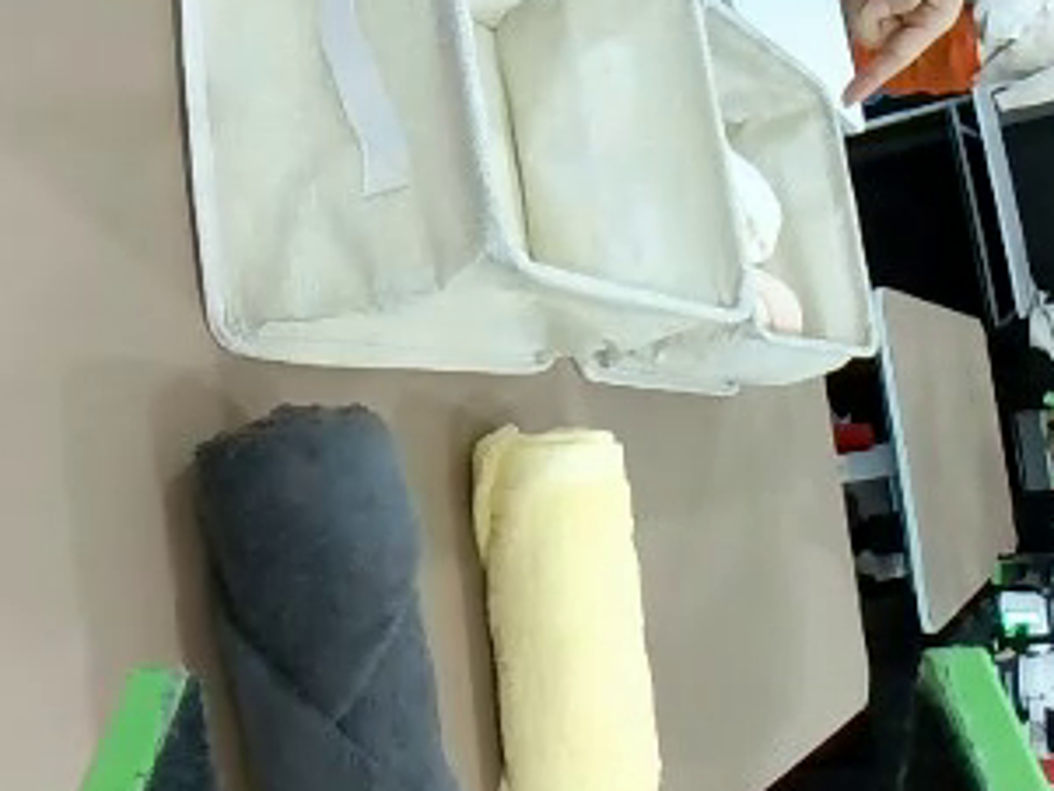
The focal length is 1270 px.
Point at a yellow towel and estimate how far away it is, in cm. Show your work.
Pixel: (583, 771)
Edge pixels: (493, 653), (643, 639)
Span in the image = √((643 - 493)² + (653 - 639)²) = 151 px
Real span ≈ 7.3 cm
Depth = focal length · real span / span in the image = 1270 · 7.3 / 151 = 61.4 cm
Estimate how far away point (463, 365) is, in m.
0.637
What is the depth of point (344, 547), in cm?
43.0
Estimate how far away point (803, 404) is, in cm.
115.8
